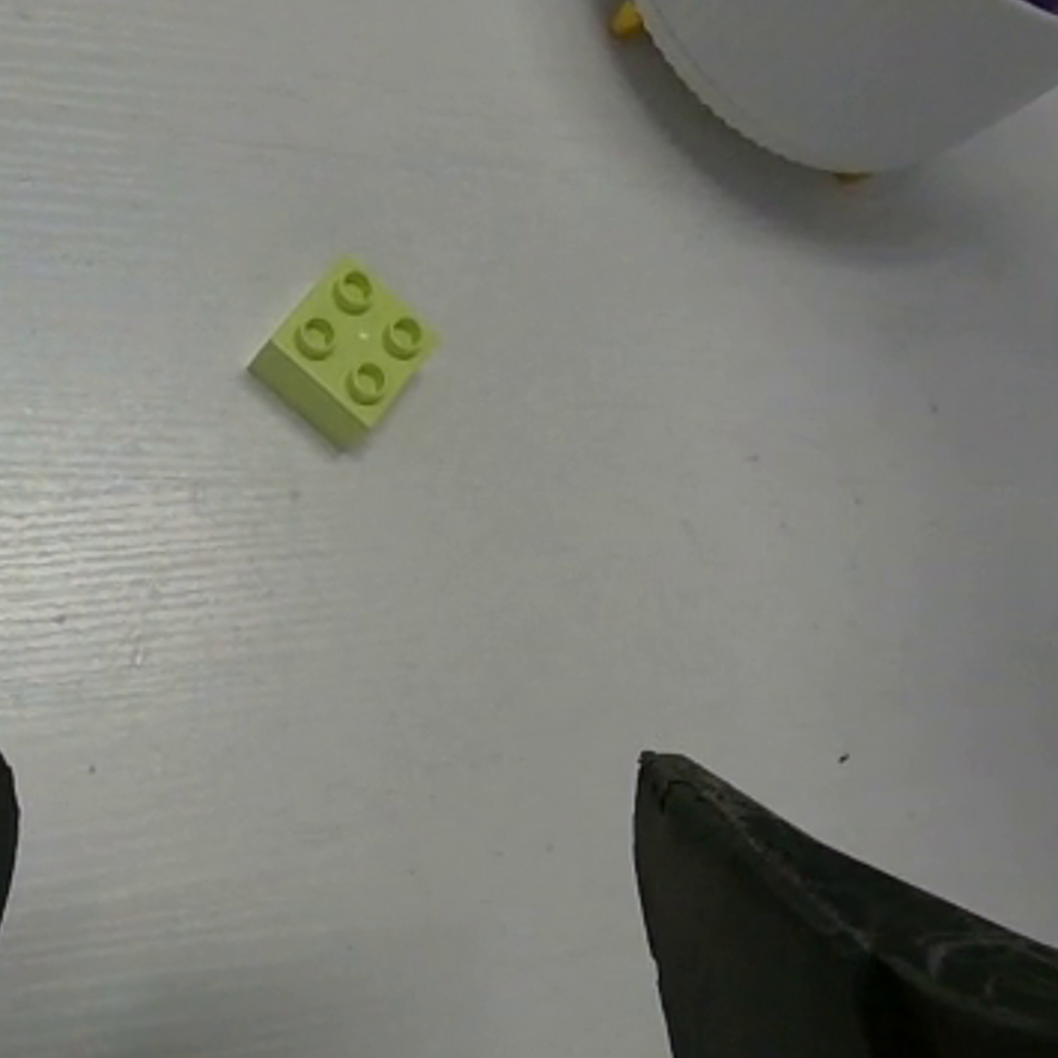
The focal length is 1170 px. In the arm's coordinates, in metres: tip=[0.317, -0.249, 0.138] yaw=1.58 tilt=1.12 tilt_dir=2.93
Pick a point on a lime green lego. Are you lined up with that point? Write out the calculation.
Lime green lego: pixel (347, 353)
Going straight down, the gripper lands at: (119, 818)
Gap right in the image ≈ 0.045 m
Gap up in the image ≈ 0.109 m
Image right, in the arm's axes = (cos(yaw), sin(yaw)) = (cos(1.58), sin(1.58)) = (-0.009, 1.000)
Image up, in the arm's axes = (-sin(yaw), cos(yaw)) = (-1.000, -0.009)
Move = gap right × image right + gap up × image up = 0.045 × (-0.009, 1.000) + 0.109 × (-1.000, -0.009) = (-0.109, 0.044) m
Target = tip + move = (0.317, -0.249) + (-0.109, 0.044) = (0.208, -0.205) m
Distance to move = √((-0.109)² + 0.044²) = 0.118 m
Lined up (within 0.02 m)? 0.118 ≥ 0.02, so no
